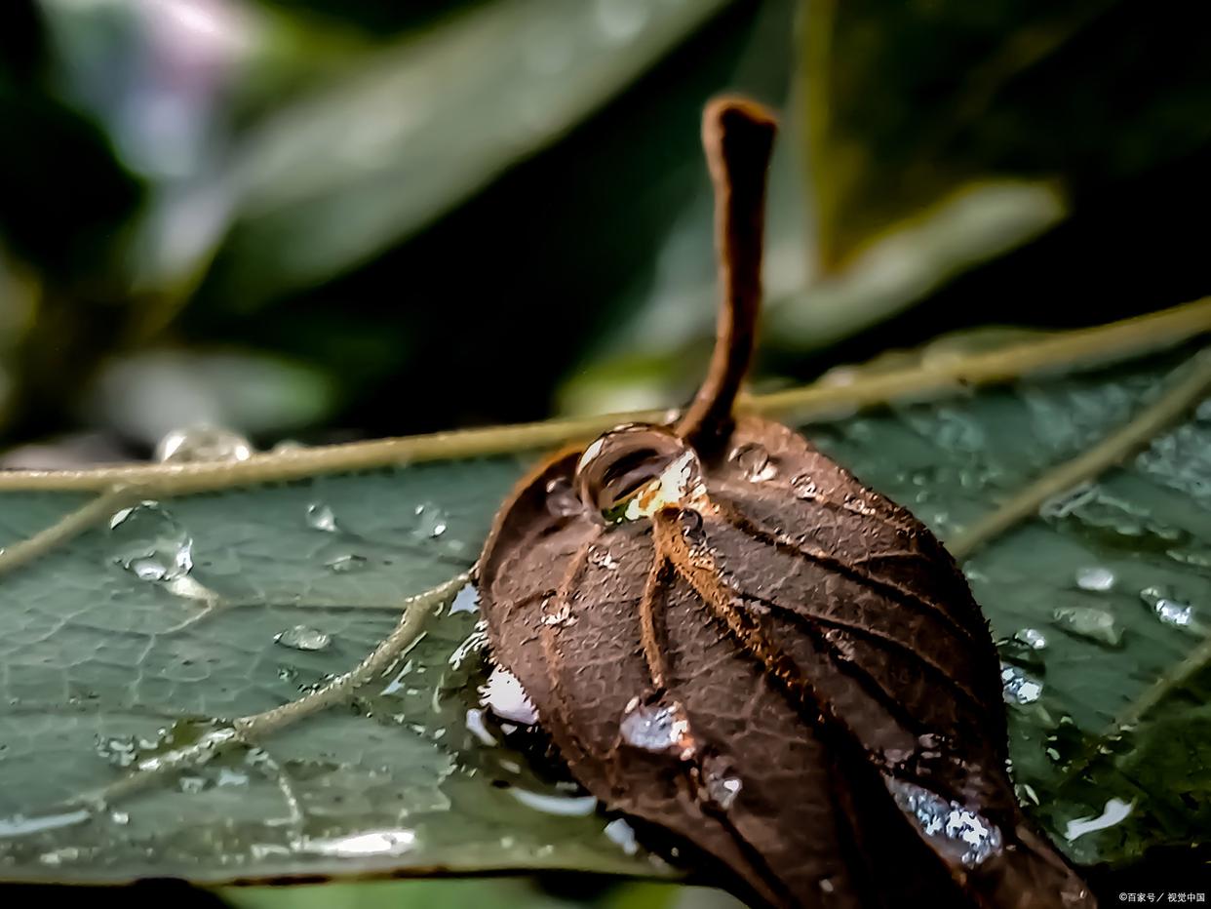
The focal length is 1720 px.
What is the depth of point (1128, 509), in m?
0.070
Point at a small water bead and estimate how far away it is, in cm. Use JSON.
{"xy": [639, 473], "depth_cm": 6.3}
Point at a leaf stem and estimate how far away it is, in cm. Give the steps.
Pixel: (735, 256)
Edges: (716, 443), (745, 100)
Size in the image = √((745 - 716)² + (443 - 100)²) = 344 px
Real size ≈ 1.3 cm
Depth = focal length × real size / size in the image = 1720 × 1.3 / 344 = 6.5 cm
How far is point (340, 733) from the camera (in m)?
0.059
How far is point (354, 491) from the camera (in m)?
0.069
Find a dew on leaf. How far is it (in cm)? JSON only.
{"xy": [203, 445], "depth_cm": 8.0}
